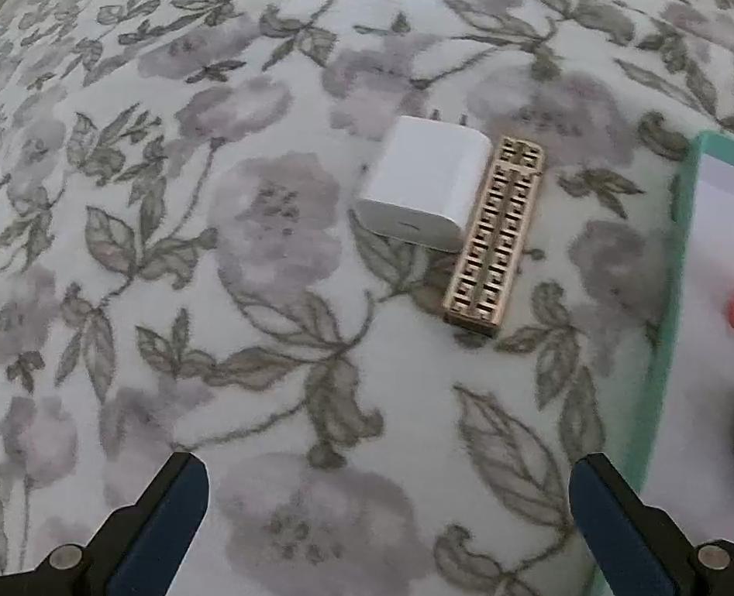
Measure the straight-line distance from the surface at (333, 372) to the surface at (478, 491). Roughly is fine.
7 cm
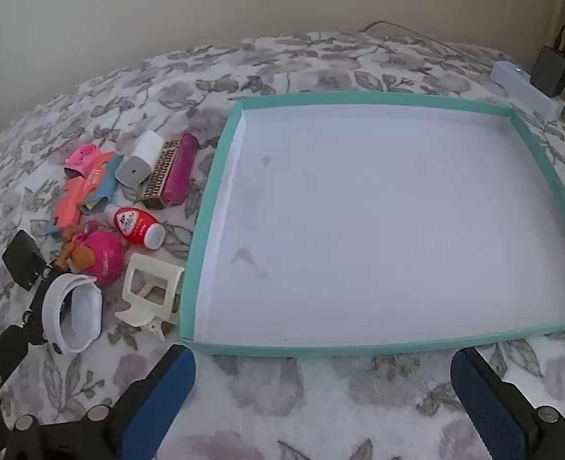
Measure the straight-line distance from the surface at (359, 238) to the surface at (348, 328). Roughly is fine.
7 cm
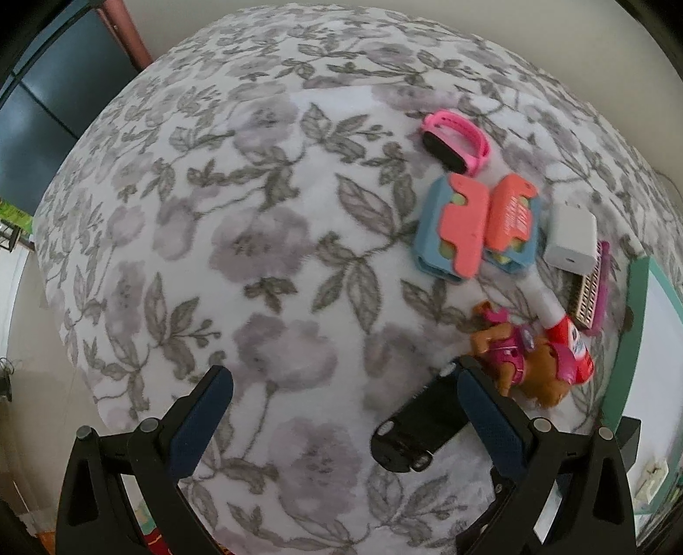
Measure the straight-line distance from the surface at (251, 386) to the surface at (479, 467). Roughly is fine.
16 cm
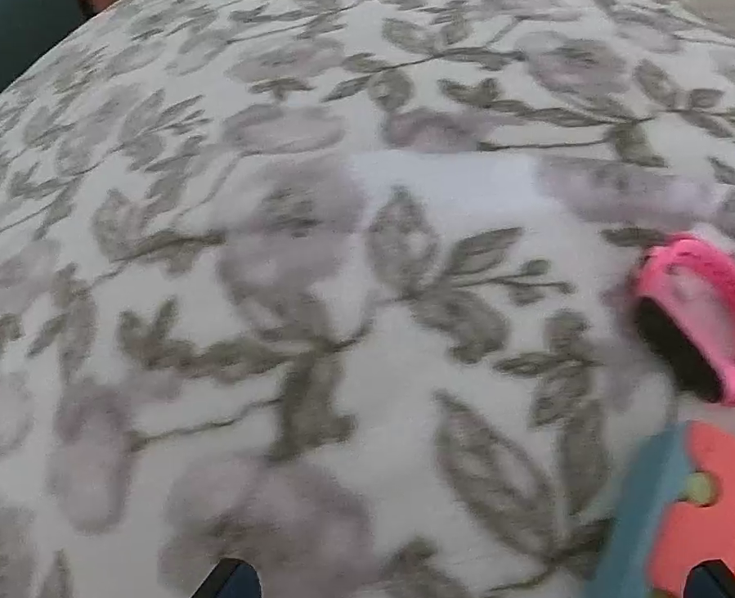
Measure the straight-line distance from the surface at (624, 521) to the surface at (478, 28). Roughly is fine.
29 cm
